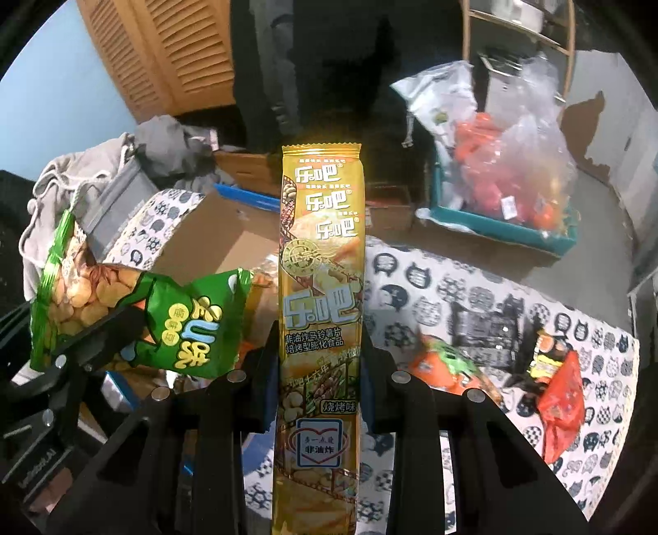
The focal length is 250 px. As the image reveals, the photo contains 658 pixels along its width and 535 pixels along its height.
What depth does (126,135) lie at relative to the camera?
49.5 cm

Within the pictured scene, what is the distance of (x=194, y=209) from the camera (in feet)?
1.042

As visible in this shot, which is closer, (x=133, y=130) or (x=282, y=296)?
(x=282, y=296)

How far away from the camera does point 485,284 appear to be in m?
0.295

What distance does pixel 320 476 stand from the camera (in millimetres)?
78

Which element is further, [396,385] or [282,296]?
[282,296]

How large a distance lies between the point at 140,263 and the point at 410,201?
70.0 cm

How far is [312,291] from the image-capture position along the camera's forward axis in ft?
0.327

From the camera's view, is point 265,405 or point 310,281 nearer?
point 265,405

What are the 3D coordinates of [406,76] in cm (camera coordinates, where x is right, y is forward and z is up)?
(16.5, 35.5, 35.5)

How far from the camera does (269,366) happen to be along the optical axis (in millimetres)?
84

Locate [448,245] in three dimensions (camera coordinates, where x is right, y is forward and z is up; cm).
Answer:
(27.4, 48.3, 4.3)

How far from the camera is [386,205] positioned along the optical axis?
2.189 feet

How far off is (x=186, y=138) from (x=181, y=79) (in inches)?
8.59

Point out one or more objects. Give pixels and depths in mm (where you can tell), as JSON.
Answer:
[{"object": "long yellow chip pack", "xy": [321, 288], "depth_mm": 100}, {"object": "cat-print cloth", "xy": [452, 288], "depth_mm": 306}, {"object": "box", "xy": [206, 243], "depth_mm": 356}, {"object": "orange pack", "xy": [448, 366], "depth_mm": 220}, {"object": "black pack", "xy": [485, 329], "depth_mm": 253}, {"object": "red pack", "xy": [559, 408]}]

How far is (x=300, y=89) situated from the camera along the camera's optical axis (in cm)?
40.1

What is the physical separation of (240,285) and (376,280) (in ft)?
0.720

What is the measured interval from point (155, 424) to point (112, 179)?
69.3 cm
